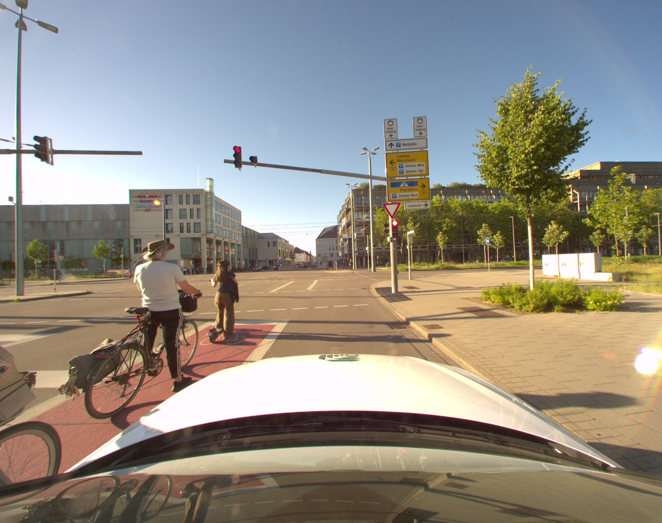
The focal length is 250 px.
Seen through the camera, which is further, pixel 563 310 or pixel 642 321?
pixel 563 310

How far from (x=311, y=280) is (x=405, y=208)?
1083 cm

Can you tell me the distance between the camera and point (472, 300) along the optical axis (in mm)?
8334

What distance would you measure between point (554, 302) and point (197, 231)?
225 feet

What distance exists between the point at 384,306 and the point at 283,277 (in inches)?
687

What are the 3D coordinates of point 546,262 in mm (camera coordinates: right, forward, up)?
(13764, 16199, -142)

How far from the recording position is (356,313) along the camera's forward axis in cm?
710

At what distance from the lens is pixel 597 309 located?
5.90 metres

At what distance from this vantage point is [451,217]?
56865 mm

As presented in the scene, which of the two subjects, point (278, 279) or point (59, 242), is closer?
point (278, 279)

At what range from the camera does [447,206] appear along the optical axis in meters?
57.2

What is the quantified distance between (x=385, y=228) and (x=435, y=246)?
660 inches

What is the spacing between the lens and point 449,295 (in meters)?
9.47

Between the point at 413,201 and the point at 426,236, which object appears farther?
the point at 426,236

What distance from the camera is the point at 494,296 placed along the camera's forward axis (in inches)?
293

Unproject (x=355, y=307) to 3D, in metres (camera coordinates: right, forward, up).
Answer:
(0.64, 8.03, -1.53)

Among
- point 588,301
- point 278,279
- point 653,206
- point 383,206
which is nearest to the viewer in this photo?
point 588,301

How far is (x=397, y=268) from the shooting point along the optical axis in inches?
1207

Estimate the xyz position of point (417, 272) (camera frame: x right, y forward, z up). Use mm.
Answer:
(8590, 26038, -1323)

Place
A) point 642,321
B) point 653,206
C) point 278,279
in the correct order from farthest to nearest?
point 653,206 → point 278,279 → point 642,321

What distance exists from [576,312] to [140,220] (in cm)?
7696

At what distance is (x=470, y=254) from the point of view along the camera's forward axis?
6940 cm

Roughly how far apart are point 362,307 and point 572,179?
22.6ft
